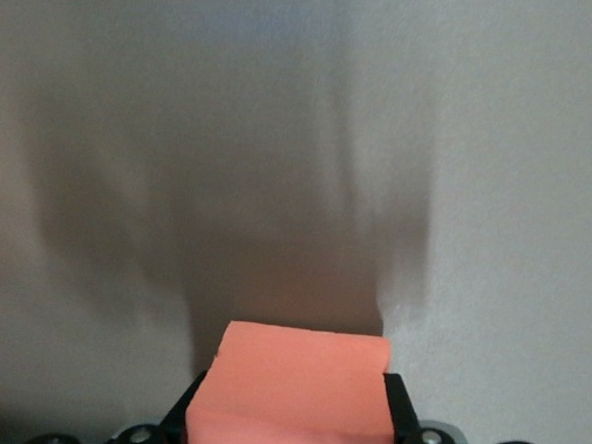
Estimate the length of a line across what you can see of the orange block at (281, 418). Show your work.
True size ≈ 5.5 cm
Opposite edges: (186, 418), (390, 418)
Size in the image = 390 - 186 = 204 px
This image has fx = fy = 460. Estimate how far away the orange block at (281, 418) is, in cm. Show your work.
Distance = focal length * true size / size in the image = 460 * 5.5 / 204 = 12.4 cm
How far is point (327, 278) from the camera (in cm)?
17.1
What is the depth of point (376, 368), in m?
0.15
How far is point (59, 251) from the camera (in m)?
0.17
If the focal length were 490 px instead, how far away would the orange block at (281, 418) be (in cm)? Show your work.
Distance = focal length * true size / size in the image = 490 * 5.5 / 204 = 13.2 cm
